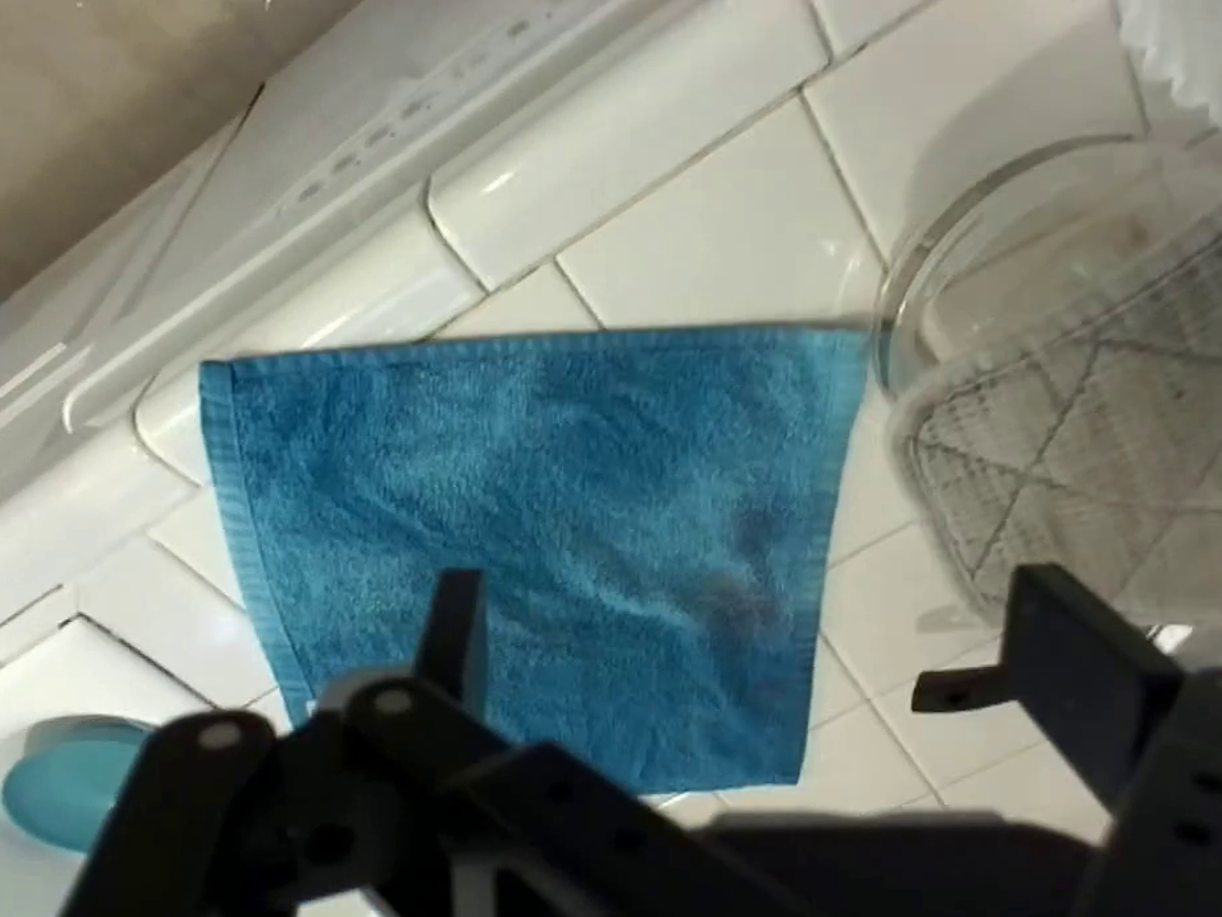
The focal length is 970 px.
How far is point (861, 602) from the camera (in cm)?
51.7
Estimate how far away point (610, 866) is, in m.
0.082
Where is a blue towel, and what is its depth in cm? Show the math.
Pixel: (537, 491)
Edges: (239, 580), (827, 554)
Apparent size = √((827 − 239)² + (580 − 554)²) = 589 px
Actual size ≈ 28.6 cm
Distance from the camera = focal length × actual size / apparent size = 970 × 28.6 / 589 = 47.1 cm
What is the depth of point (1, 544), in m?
0.431
